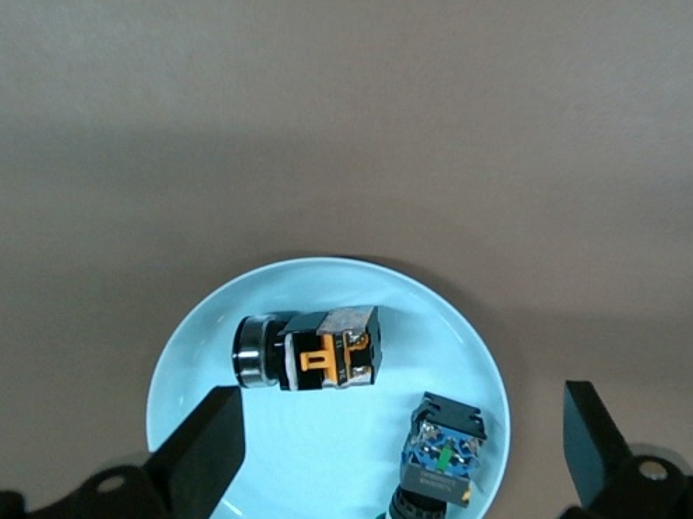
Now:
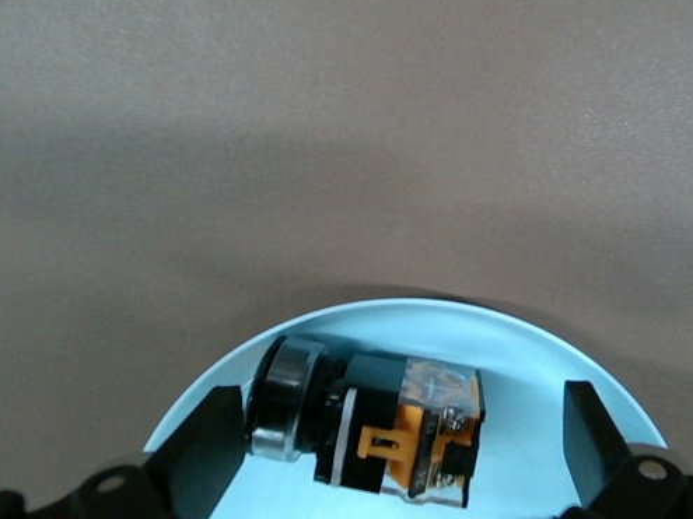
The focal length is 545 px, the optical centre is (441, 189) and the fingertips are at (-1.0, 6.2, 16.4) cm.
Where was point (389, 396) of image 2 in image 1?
[311, 332]
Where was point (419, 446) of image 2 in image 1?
[336, 356]
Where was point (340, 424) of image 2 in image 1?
[286, 354]
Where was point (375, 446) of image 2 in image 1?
[311, 363]
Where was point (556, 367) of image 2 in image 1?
[422, 300]
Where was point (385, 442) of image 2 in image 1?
[316, 359]
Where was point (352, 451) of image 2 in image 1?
[298, 368]
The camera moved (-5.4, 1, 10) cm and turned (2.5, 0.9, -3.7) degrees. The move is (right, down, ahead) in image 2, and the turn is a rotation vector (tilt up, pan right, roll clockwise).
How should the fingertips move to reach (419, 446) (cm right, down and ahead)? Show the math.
In image 1: (336, 356)
Lens distortion: small
Corrected for the turn = (336, 356) rotated by (-2.5, -0.9, 3.7) degrees = (314, 375)
Parallax in x = 314 - 419 = -105 px
Pixels from centre = 314 - 441 = -127 px
Depth = (focal length × move right - pixels from centre × move ahead) / parallax = (545 × (-5.4) - (-127) × 10) / (-105) = (-2943 - (-1270)) / (-105) = -1673 / (-105) = 15.9 cm
Right of the camera = (x - centre x) × depth / focal length = (419 - 441) × 15.9 / 545 = -0.6 cm
Down from the camera = (y - centre y) × depth / focal length = (446 - 189) × 15.9 / 545 = 7.5 cm
From the fingertips = (right, down, depth) - fingertips = (-0.6, 7.5, 15.9) - (-1.0, 6.2, 16.4) = (0.4, 1.3, -0.5) cm
Is that point where the fingertips would close? maybe
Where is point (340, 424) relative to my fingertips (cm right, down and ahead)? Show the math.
In image 1: (286, 354)
Lens distortion: small
Corrected for the turn = (286, 354) rotated by (-2.5, -0.9, 3.7) degrees = (263, 370)
Parallax in x = 263 - 340 = -77 px
Pixels from centre = 263 - 441 = -178 px
Depth = (focal length × move right - pixels from centre × move ahead) / parallax = (545 × (-5.4) - (-178) × 10) / (-77) = (-2943 - (-1780)) / (-77) = -1163 / (-77) = 15.1 cm
Right of the camera = (x - centre x) × depth / focal length = (340 - 441) × 15.1 / 545 = -2.8 cm
Down from the camera = (y - centre y) × depth / focal length = (424 - 189) × 15.1 / 545 = 6.5 cm
From the fingertips = (right, down, depth) - fingertips = (-2.8, 6.5, 15.1) - (-1.0, 6.2, 16.4) = (-1.8, 0.3, -1.3) cm
Is that point where the fingertips would close? yes
